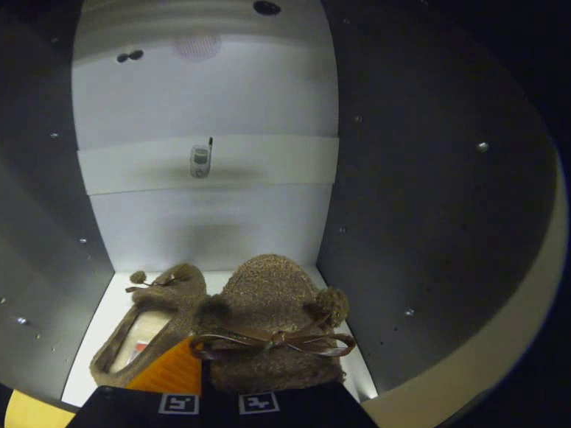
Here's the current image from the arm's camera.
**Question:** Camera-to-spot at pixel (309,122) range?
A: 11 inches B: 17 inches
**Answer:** A

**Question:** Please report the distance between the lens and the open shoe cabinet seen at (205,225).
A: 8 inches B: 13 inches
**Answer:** B

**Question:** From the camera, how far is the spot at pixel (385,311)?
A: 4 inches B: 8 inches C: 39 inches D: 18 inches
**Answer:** B

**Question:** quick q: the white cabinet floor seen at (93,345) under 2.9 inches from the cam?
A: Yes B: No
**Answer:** B

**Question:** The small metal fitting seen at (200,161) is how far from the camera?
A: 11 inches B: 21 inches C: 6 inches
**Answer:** A

